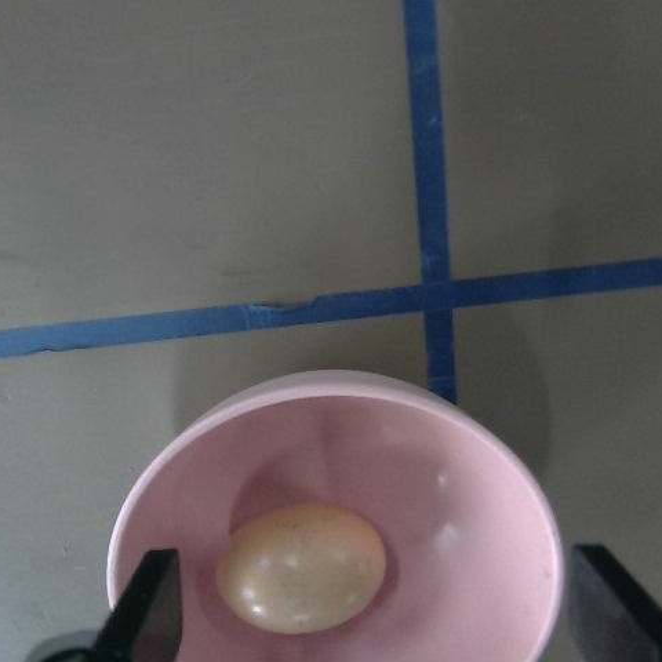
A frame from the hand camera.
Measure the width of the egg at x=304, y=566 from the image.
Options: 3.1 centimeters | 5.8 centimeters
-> 5.8 centimeters
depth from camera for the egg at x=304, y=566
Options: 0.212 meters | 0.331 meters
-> 0.212 meters
